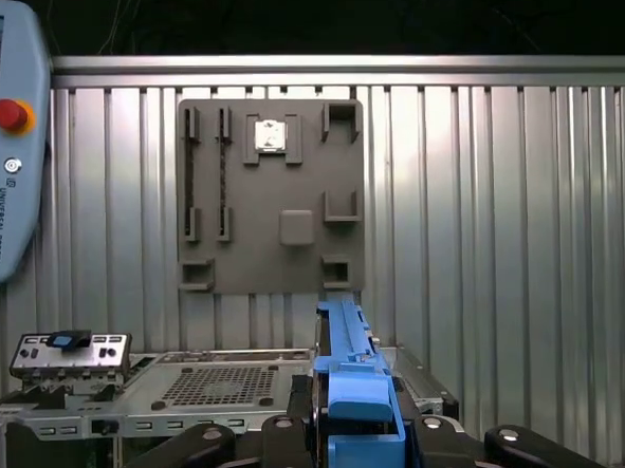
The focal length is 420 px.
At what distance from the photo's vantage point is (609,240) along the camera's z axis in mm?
486

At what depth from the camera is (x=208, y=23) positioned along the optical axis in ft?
4.273

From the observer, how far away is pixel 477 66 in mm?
482

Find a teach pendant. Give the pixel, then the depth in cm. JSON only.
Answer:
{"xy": [10, 134], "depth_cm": 43.3}

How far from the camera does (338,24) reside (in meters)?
1.313

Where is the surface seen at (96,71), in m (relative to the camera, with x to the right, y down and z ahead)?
(-0.244, -0.184, 0.473)

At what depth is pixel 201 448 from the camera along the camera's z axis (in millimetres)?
96

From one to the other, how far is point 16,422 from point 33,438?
5.7 centimetres

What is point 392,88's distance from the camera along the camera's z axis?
0.480m

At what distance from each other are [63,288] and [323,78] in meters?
0.376

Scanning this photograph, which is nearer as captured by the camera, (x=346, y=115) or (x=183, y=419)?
(x=183, y=419)

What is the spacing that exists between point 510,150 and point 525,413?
0.309 metres

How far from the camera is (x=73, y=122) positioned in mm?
470

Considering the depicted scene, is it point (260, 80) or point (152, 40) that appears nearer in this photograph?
point (260, 80)

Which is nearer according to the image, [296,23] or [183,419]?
[183,419]

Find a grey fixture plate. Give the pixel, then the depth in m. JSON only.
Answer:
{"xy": [270, 192], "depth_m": 0.467}

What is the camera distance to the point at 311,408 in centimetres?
12.3

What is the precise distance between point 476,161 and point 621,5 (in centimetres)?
135.4

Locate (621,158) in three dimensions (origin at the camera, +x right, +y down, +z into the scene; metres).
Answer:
(0.370, -0.090, 0.489)
